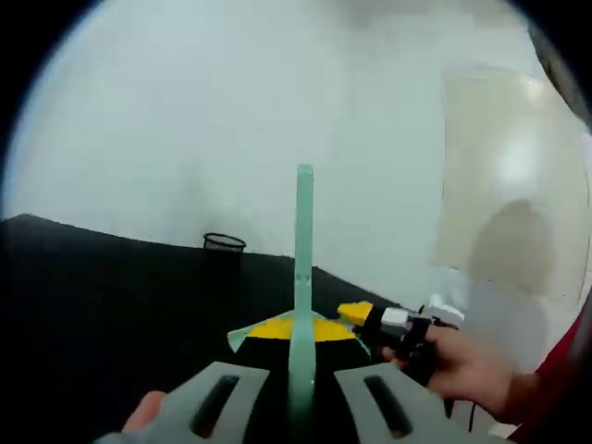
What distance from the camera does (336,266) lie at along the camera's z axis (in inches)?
27.50

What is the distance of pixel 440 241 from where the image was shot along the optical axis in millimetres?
433

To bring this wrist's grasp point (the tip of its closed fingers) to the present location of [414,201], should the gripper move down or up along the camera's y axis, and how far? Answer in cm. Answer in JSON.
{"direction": "up", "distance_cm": 12.9}

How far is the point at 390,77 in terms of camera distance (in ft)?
1.883

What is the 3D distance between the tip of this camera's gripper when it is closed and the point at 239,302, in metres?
0.234

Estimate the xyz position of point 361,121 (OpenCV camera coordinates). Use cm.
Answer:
(23.7, -43.0, 68.5)

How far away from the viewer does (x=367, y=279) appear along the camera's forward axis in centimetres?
59.5

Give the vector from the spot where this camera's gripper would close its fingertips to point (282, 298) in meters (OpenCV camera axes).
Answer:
(-0.039, 0.096, 0.262)

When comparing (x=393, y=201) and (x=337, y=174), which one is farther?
(x=337, y=174)

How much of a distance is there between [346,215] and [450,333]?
564 millimetres

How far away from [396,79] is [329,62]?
0.366 m

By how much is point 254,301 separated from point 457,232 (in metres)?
0.518

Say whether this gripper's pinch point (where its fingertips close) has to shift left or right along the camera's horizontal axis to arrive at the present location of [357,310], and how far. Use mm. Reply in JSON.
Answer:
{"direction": "right", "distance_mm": 79}

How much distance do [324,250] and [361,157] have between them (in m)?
0.382

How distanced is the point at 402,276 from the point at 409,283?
31 millimetres

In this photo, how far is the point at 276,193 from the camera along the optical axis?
2.365 feet

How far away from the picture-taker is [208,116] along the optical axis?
1.584 ft

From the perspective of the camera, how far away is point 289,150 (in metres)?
0.710

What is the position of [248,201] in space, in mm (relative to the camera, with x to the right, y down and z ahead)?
(-188, -92, 655)

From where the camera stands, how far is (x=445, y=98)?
40.3 cm

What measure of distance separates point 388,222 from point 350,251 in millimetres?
169

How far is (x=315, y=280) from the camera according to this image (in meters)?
0.571

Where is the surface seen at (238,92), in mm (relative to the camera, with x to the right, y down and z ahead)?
(-218, -454, 517)

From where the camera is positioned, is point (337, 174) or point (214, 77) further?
point (337, 174)
